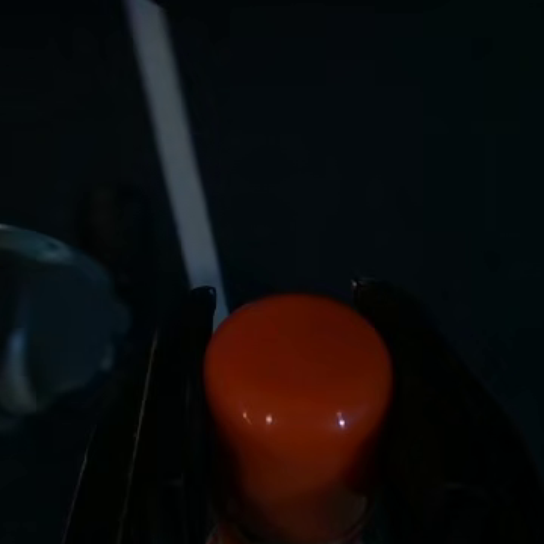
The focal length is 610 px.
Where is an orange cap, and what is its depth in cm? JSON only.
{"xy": [298, 366], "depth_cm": 7.1}
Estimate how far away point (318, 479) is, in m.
0.07
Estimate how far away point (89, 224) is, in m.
0.57
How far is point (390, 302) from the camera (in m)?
0.09
